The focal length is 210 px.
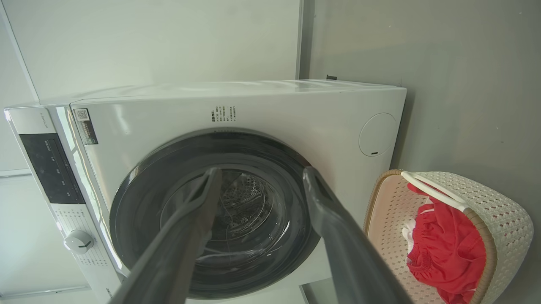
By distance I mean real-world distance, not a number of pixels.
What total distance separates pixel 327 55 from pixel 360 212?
68.6 cm

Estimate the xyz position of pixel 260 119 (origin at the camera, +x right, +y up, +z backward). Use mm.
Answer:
(-21, 100, -434)

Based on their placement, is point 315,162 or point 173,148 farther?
point 315,162

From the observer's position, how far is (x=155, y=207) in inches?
17.74

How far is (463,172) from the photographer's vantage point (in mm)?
401

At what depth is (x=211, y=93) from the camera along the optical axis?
416 mm

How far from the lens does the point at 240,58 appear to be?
3.053ft

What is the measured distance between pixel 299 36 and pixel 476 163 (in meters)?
0.859

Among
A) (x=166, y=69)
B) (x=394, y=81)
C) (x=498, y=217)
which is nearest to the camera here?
(x=498, y=217)

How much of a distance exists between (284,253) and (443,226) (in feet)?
1.225

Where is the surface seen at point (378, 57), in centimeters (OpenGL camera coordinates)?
(32.2, 33.0, -61.6)

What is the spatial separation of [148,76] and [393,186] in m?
0.995

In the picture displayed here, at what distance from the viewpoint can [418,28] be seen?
1.577 feet

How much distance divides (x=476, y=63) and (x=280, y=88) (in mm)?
384

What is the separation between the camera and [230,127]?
426 mm

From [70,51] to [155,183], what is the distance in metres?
0.822

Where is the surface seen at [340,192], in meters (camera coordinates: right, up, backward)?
(0.183, -0.066, -0.546)

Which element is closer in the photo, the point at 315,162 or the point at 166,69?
the point at 315,162

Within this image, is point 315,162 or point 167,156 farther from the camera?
point 315,162

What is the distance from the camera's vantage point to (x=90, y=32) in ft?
2.533

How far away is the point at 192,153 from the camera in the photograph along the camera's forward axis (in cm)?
41.4

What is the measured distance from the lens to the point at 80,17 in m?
0.746

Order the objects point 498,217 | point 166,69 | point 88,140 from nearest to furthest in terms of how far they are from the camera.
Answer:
point 498,217 → point 88,140 → point 166,69
